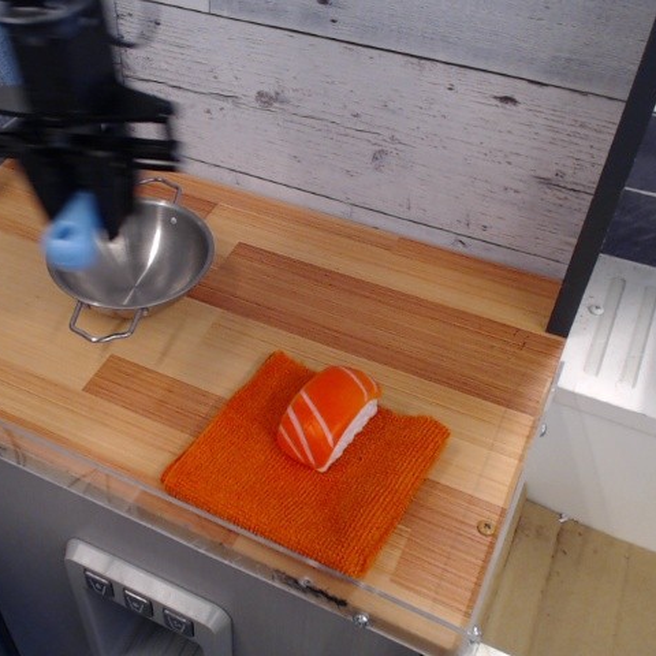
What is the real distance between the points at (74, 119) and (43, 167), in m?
0.03
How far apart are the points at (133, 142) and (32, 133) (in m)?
0.05
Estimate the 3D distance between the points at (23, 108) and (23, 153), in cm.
2.0
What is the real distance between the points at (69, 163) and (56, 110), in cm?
4.6
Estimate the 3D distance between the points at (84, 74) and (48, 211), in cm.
7.5
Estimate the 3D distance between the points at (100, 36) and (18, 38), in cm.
3.8
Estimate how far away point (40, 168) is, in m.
0.38
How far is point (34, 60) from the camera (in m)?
0.34
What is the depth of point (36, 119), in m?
0.36
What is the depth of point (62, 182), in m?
0.40
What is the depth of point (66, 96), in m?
0.35
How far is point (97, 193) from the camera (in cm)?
38.1
